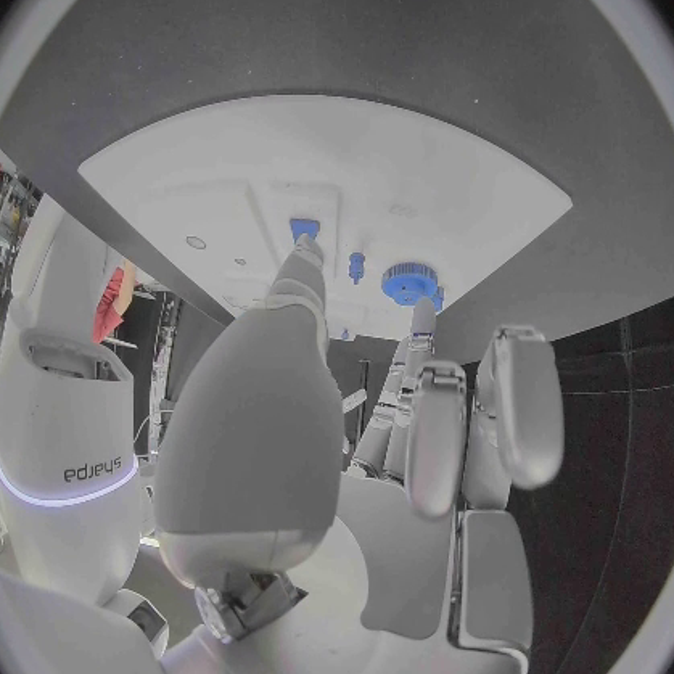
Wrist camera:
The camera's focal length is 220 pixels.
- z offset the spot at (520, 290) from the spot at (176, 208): 0.045 m
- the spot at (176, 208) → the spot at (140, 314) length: 2.918 m
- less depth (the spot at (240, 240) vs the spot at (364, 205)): the spot at (364, 205)
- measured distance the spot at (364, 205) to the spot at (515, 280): 0.178 m
